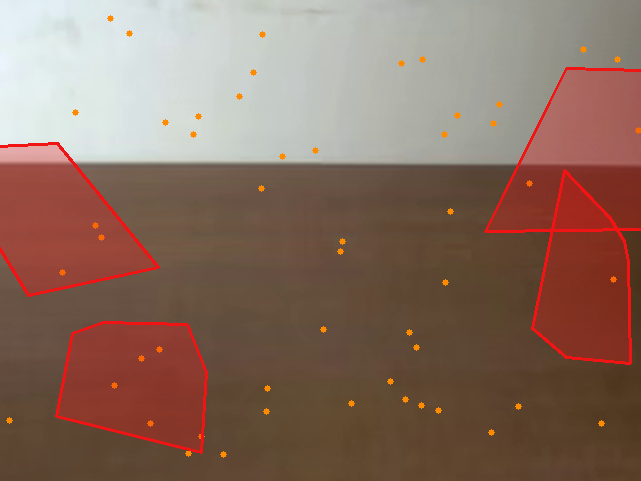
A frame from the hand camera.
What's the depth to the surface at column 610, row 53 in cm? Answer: 62.6 cm
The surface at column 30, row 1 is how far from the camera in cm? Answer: 55.9 cm
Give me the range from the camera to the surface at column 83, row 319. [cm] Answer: 43.9 cm
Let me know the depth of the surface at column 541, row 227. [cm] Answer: 56.7 cm
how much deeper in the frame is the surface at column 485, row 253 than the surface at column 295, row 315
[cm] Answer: 7.6 cm
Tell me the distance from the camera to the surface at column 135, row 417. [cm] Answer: 37.3 cm
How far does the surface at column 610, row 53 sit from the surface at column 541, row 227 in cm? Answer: 15.9 cm
